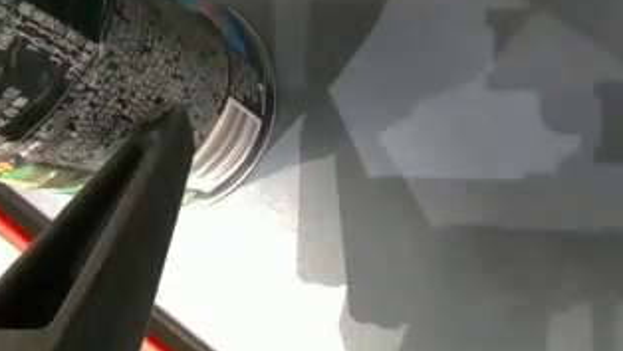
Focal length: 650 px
In this photo, of pixel <118, 112> and pixel <534, 304>, the one closer to the camera is pixel <118, 112>.
Along the camera's viewing axis, pixel <528, 86> is 21.0 centimeters out.
The estimated depth of pixel <272, 171> from the camera is 22.1 centimeters.
Pixel <312, 52> has a depth from the camera of 22.5 centimeters.
Going straight from pixel <312, 52> to pixel <118, 112> covers 10.5 centimeters.
